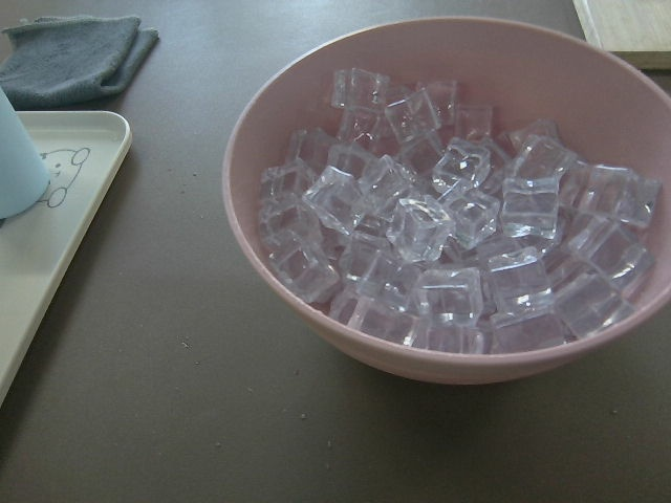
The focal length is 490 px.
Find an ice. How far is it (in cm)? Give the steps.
Pixel: (333, 194)
Edge pixels: (316, 181), (360, 219)
Size in pixels = sqrt((360 - 316)^2 + (219 - 181)^2) = 58 px
Real size: about 2.8 cm
Depth = focal length * real size / size in pixels = 490 * 2.8 / 58 = 23.7 cm
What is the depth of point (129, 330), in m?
0.284
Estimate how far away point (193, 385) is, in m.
0.261
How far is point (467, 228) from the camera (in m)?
0.227
